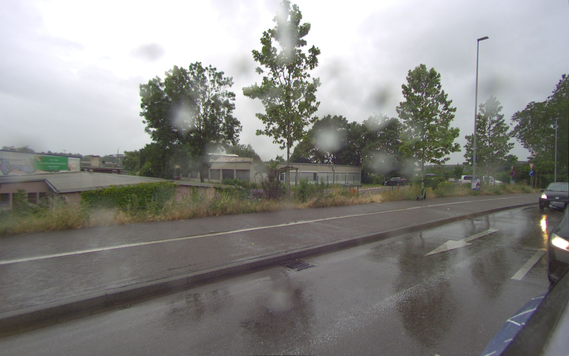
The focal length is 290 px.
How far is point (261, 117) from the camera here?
13.6m

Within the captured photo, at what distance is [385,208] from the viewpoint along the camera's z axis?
12.0m

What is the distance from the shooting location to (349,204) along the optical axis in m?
12.8

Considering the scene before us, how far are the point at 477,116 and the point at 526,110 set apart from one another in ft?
113

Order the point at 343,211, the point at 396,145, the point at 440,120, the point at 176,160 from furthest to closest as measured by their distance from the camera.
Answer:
1. the point at 396,145
2. the point at 176,160
3. the point at 440,120
4. the point at 343,211

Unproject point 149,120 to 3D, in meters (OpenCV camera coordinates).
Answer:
(-14.08, -5.64, 31.58)

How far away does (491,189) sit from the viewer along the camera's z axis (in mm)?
25303

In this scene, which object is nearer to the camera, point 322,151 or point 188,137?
point 188,137

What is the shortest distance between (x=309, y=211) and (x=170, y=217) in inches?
184

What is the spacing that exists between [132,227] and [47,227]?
67.8 inches

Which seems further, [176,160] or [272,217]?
[176,160]

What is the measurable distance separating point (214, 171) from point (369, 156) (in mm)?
32763

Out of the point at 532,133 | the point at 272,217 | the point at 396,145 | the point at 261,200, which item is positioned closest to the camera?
the point at 272,217

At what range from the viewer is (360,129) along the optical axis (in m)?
69.8

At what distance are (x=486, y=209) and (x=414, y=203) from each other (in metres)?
2.95

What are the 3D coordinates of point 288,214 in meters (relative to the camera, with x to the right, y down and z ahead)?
(0.25, 1.24, 9.60)

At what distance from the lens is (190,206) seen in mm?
8671

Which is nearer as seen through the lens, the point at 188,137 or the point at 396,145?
the point at 188,137

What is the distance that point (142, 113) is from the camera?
32.5m

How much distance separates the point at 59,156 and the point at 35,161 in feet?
9.81

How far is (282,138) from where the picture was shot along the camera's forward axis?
13.5m

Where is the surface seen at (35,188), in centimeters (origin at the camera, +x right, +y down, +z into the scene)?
(-2503, 132, 3004)

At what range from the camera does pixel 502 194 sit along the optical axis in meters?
23.6
